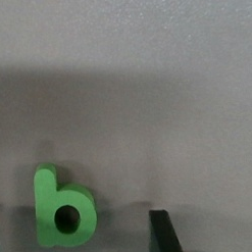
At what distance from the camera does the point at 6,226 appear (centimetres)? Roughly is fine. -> 16 cm
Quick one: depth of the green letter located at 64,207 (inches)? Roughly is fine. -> 6 in
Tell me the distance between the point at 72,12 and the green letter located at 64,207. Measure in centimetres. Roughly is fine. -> 8 cm
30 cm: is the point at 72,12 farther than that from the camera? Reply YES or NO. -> NO
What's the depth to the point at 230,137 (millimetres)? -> 165 mm
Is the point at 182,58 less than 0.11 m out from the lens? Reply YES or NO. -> NO
